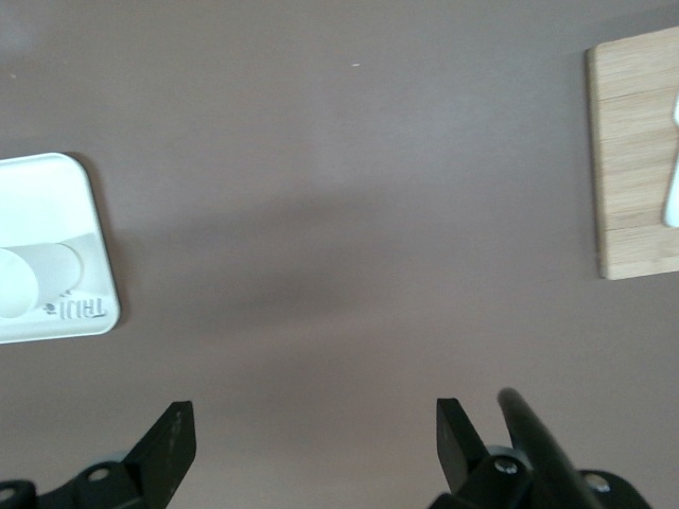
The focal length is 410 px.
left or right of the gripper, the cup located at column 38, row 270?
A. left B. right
A
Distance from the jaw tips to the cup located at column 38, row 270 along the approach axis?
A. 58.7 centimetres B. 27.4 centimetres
B
